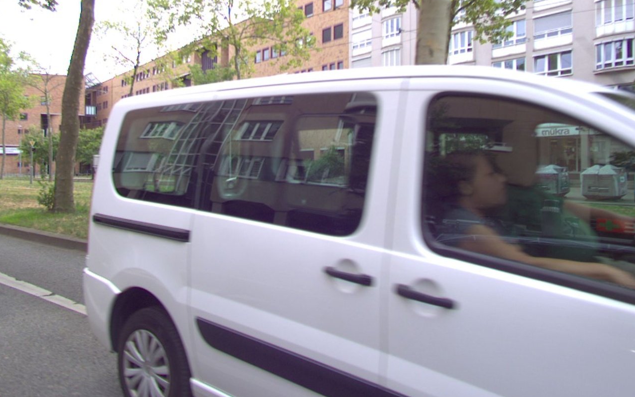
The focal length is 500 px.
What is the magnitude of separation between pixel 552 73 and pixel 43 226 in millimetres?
11118

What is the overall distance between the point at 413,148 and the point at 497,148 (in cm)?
146

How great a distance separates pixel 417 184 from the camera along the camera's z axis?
1753mm

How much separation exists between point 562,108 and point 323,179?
93 centimetres

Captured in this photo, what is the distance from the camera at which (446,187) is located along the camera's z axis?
1.75 meters

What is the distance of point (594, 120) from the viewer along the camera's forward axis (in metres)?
1.51

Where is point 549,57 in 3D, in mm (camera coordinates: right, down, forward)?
(750, -447, 1638)

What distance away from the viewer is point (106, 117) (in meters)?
3.17

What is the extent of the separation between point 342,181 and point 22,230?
1031cm

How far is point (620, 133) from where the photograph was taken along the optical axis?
1501 millimetres

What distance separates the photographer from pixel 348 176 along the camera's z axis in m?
2.17

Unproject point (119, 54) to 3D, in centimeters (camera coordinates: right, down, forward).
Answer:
(-1299, -911, 3135)

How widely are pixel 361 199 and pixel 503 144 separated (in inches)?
42.6

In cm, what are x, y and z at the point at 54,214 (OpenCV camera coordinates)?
(-665, 39, 1232)

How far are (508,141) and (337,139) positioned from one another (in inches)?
59.5

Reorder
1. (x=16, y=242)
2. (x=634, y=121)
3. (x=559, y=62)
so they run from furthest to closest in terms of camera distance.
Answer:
1. (x=16, y=242)
2. (x=559, y=62)
3. (x=634, y=121)

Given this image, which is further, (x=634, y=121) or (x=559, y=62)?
(x=559, y=62)

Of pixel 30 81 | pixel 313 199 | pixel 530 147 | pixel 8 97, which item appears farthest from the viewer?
pixel 8 97

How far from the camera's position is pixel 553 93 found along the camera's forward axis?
1633 millimetres

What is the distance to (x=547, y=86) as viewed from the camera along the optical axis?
159cm

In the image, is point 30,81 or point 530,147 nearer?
point 530,147

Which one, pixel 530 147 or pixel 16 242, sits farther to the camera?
pixel 16 242

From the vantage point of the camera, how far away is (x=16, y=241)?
31.7 ft
